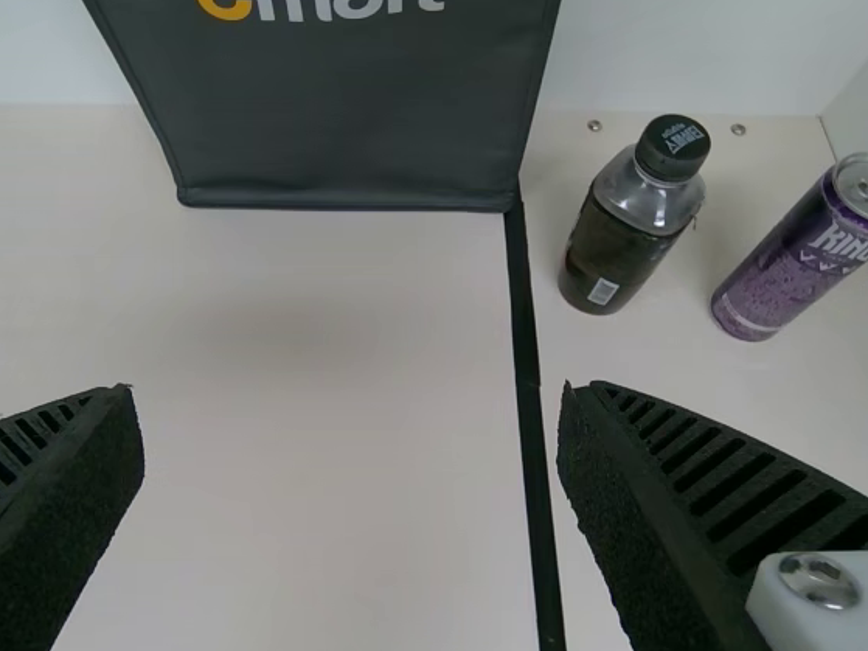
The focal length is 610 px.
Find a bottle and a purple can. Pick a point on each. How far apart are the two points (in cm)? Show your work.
Bottle: at (629, 229), depth: about 39.8 cm
Purple can: at (802, 261), depth: about 40.2 cm
Offset in the image plane: about 11.9 cm
Depth offset = 40.2 - 39.8 = 0.4 cm
Distance = sqrt(offset in the image plane^2 + depth offset^2) = sqrt(11.9^2 + 0.4^2) = 11.9 cm
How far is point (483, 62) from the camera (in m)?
0.417
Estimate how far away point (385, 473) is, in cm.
44.2
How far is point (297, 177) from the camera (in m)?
0.517
